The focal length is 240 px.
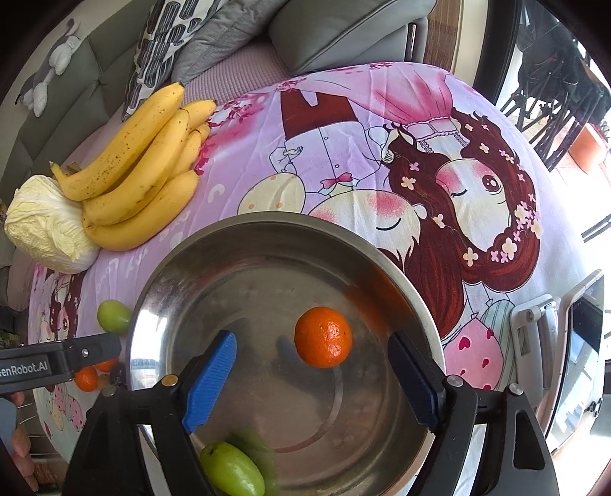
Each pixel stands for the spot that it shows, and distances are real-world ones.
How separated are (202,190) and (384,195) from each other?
0.596ft

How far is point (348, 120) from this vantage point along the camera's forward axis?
21.1 centimetres

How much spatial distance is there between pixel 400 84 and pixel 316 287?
281 mm

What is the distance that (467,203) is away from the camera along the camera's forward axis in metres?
0.156

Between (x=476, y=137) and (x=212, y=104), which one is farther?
(x=212, y=104)

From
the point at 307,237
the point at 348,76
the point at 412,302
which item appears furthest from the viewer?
the point at 348,76

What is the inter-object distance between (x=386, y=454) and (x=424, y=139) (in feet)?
0.874

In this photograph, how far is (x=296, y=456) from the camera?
133mm

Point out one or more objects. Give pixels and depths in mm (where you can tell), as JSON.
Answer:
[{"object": "stand", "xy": [580, 343]}, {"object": "mandarin", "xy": [323, 336], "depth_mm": 125}, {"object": "green fruit", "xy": [233, 469]}, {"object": "steel bowl", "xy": [267, 225], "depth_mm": 156}]

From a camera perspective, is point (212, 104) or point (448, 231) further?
point (212, 104)

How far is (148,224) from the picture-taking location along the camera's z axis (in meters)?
0.205

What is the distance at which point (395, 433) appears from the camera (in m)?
0.121

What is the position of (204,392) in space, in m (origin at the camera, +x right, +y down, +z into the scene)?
(-0.040, 0.047, 0.074)

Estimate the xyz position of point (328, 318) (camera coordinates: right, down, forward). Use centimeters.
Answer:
(1.0, 2.8, 13.0)

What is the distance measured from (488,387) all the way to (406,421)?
0.069 metres

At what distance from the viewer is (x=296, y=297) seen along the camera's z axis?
0.168 metres

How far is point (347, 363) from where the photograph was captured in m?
0.148

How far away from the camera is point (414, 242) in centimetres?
15.8
